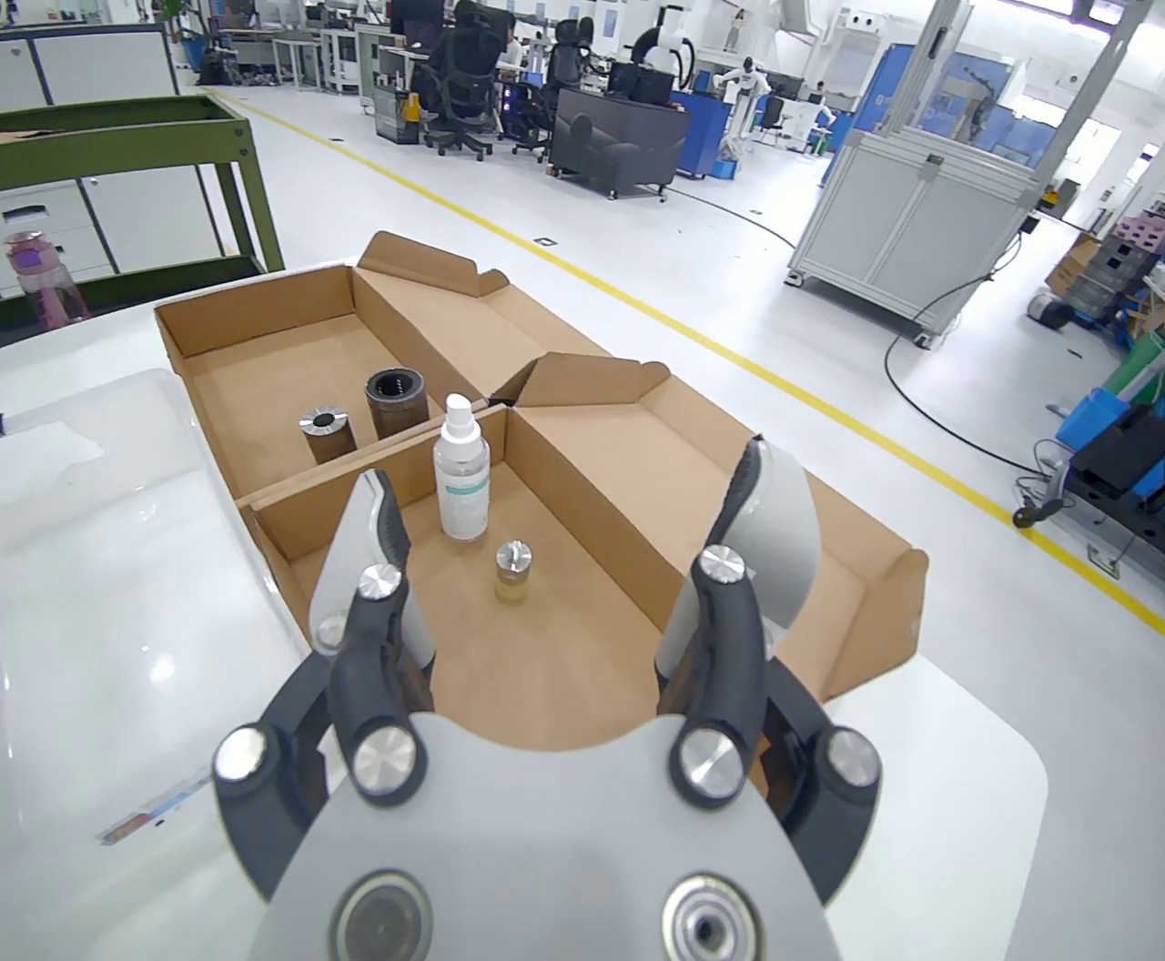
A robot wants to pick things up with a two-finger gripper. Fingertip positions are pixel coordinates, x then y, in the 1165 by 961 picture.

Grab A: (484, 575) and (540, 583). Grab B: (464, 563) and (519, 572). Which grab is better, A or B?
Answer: A

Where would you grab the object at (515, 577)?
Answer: [[481, 601], [542, 553]]

